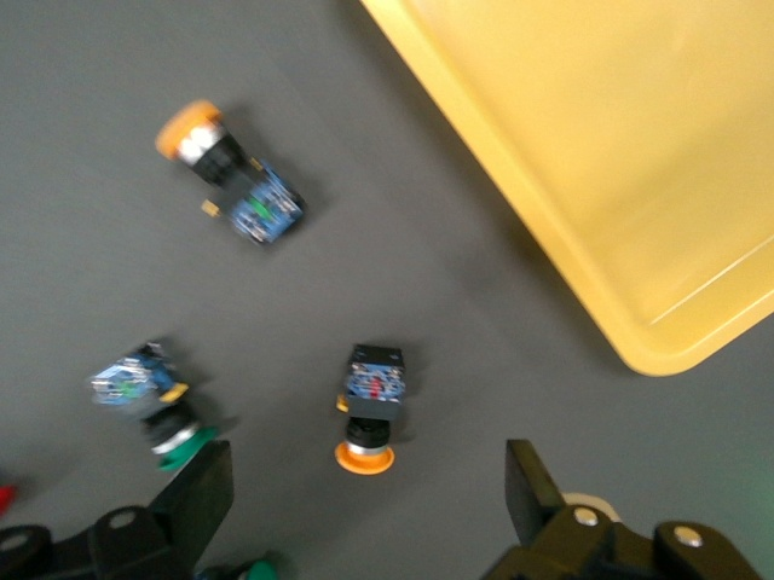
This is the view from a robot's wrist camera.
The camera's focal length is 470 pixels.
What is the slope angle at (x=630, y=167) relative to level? 0 deg
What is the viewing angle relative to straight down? 17 deg
